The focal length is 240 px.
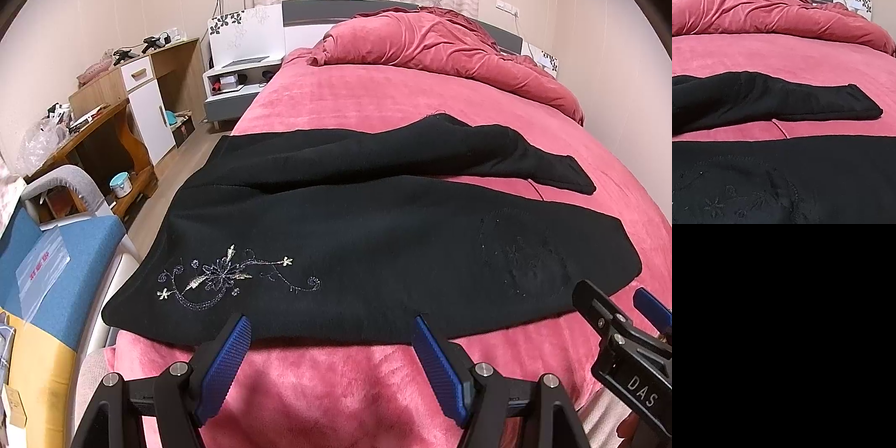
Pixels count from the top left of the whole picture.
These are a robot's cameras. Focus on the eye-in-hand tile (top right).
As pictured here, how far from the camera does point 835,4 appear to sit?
198.9cm

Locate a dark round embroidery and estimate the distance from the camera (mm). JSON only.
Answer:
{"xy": [736, 209], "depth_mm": 247}

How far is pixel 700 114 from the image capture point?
14.53 inches

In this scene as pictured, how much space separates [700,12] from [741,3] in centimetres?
24.0

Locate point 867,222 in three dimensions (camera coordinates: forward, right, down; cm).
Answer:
(26.2, 11.1, 12.5)

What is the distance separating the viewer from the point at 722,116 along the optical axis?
0.386 meters

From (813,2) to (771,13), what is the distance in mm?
1072

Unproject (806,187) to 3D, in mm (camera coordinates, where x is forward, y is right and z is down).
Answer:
(291, 30, 93)

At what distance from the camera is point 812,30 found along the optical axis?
1325 millimetres

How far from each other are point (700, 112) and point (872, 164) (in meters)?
0.283

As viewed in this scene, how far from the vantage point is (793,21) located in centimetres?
128.3

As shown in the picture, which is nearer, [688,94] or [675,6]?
[688,94]

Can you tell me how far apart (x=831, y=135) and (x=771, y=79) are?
154mm

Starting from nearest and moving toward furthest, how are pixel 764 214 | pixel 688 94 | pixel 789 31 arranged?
pixel 764 214
pixel 688 94
pixel 789 31

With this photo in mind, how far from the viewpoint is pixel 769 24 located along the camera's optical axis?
49.01 inches

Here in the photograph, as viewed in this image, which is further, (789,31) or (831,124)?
(789,31)

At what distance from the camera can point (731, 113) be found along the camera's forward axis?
39.3cm

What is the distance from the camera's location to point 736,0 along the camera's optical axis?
122.9 cm
